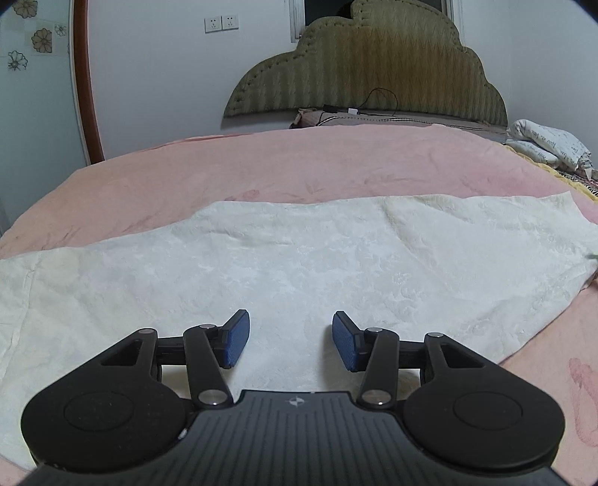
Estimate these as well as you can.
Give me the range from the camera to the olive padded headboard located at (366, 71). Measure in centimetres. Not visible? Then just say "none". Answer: 124
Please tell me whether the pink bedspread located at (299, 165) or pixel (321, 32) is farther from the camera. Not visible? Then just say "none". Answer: pixel (321, 32)
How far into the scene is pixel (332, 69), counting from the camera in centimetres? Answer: 122
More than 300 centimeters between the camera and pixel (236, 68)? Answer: no
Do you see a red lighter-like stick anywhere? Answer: no
